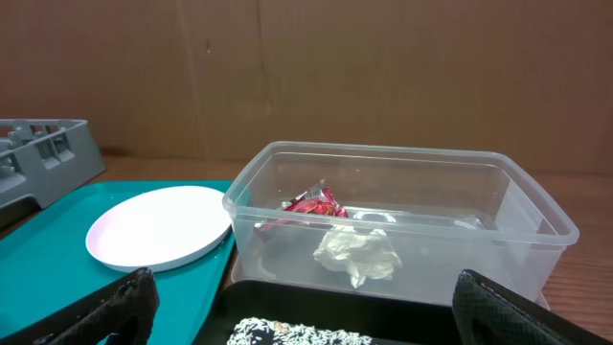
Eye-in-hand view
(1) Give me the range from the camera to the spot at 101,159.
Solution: Looks like 62.5 centimetres.
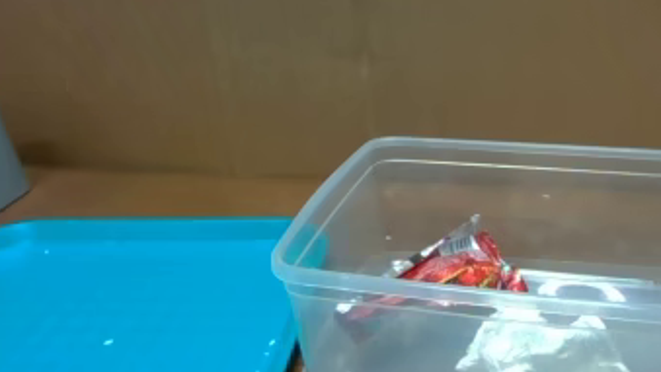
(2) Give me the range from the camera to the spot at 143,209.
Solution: Looks like 63.6 centimetres.
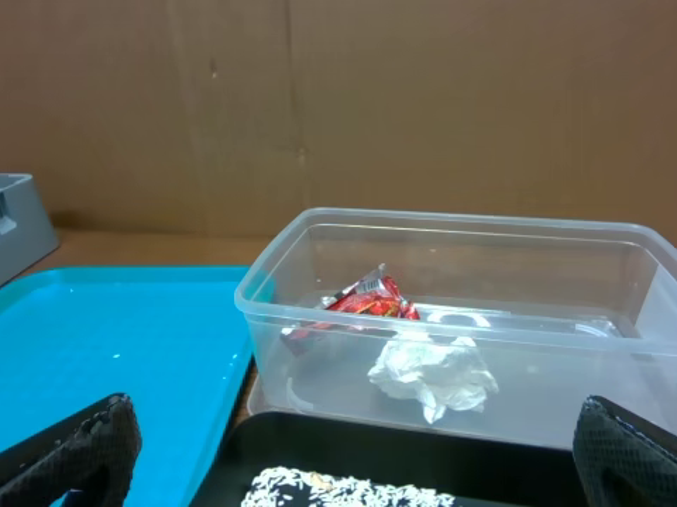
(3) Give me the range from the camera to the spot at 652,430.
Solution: Looks like 7.3 centimetres.
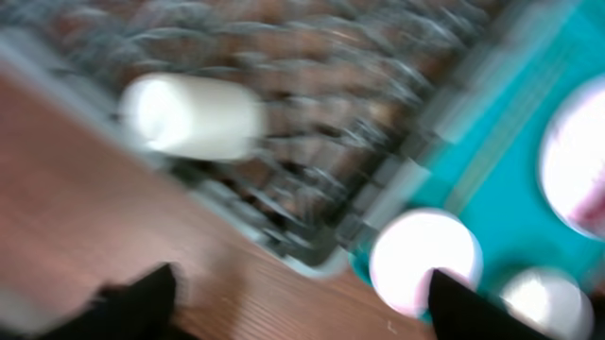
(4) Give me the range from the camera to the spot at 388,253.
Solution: Looks like 34.9 centimetres.
